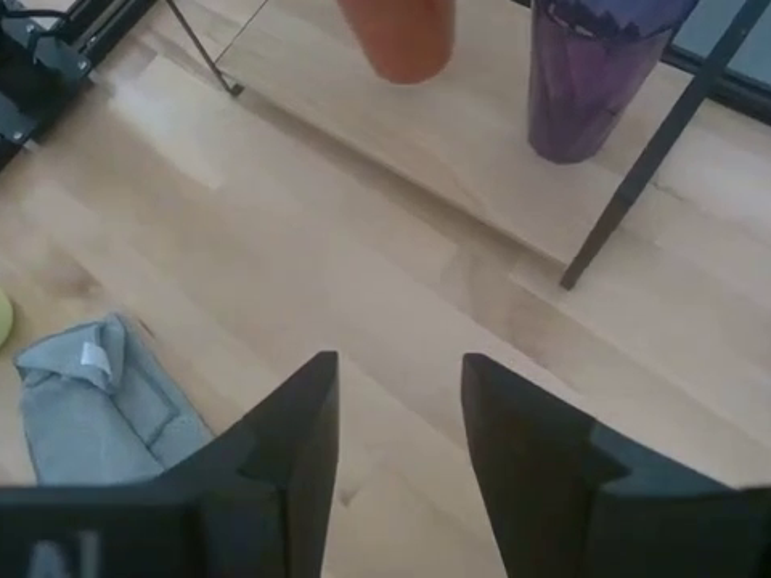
In the photo, the purple tumbler is found to the right of the gripper.
The approach-axis offset between the TCP and the purple tumbler is 21.1 cm.
In image space, the end effector points at the purple tumbler after moving up.
